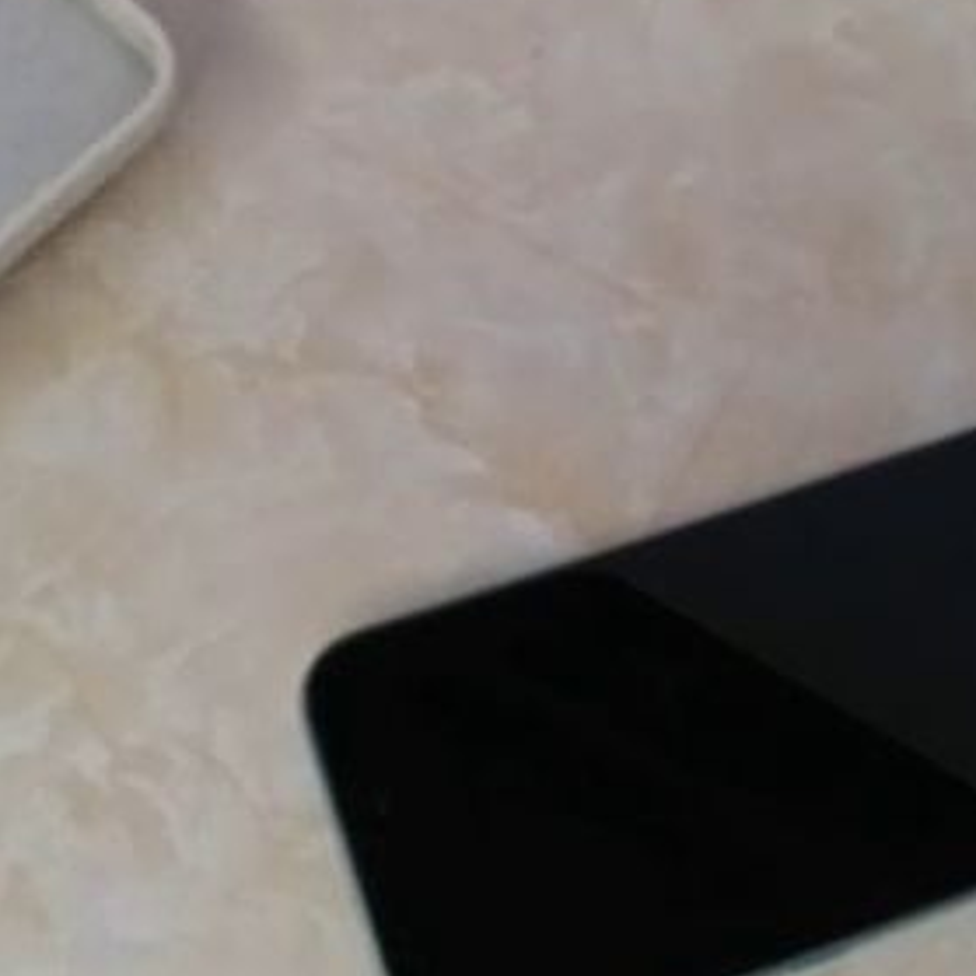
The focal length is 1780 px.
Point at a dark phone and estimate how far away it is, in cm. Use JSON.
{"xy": [680, 760], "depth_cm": 26.9}
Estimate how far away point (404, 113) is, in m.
0.331
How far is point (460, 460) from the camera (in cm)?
30.1
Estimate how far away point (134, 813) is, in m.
0.276
